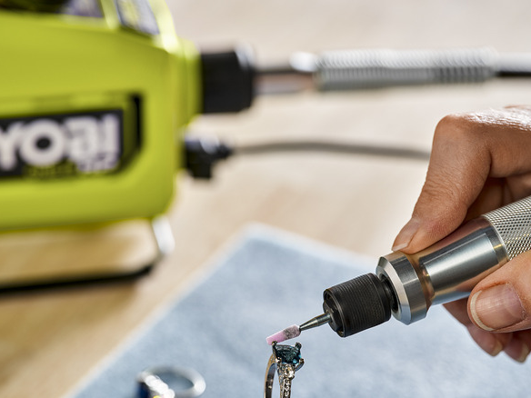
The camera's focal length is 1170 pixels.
What depth does the camera see the rotary precision tool @ (463, 259) at?
0.308 m, roughly.
Tell me the distance from the viewpoint to the pink polishing bit @ (298, 329).
About 0.311 m.
Say the depth of the point at (68, 72).
Maybe 0.377 m.
What depth does the camera see the point at (95, 264) at?
Approximately 0.430 m.
So how far away from us is the point at (141, 166) in this picture?
Roughly 0.399 m.
Checking: how far is the point at (23, 159) from my camera right now?
I'd estimate 0.386 m.
